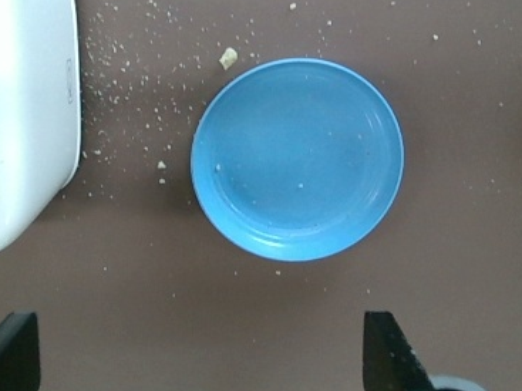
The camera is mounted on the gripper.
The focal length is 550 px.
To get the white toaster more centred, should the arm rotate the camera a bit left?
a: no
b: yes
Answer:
b
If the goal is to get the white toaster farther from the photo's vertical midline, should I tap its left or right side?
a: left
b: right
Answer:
b
